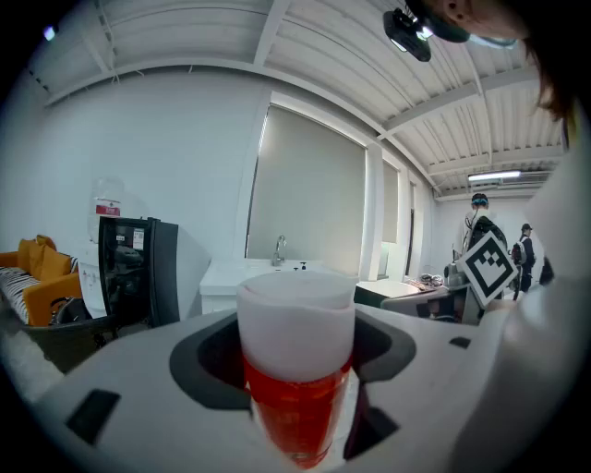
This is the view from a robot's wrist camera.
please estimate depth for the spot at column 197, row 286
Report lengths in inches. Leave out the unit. 36.7
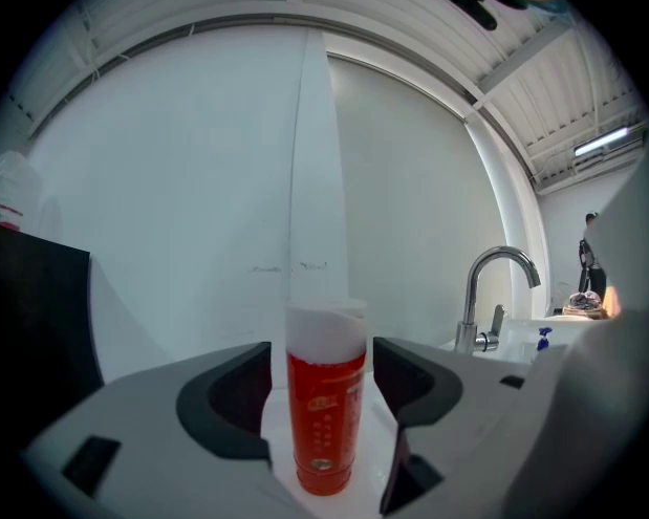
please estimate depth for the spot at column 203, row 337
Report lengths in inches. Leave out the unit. 7.4
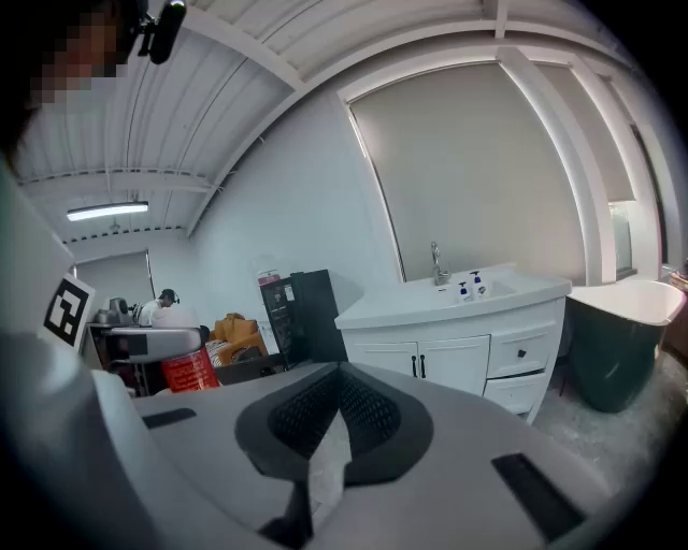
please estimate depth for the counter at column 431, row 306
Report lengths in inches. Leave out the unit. 23.8
